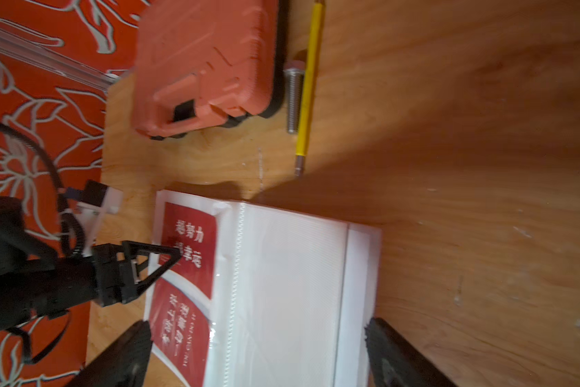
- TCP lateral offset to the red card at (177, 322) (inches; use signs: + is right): -4.5
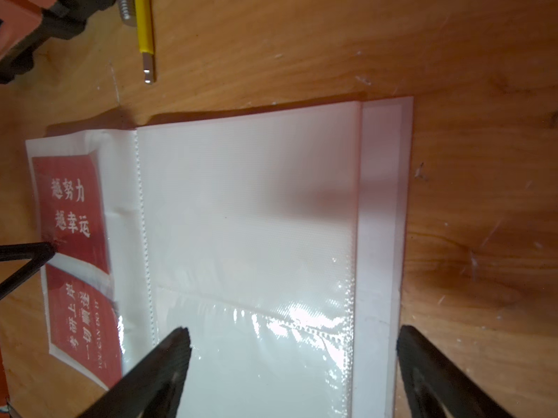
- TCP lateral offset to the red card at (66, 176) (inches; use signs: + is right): -9.3
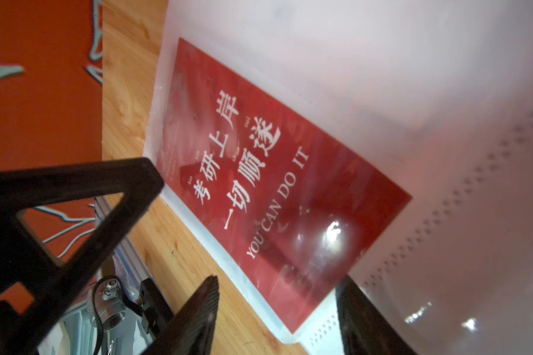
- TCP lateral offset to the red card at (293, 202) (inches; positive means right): 0.3
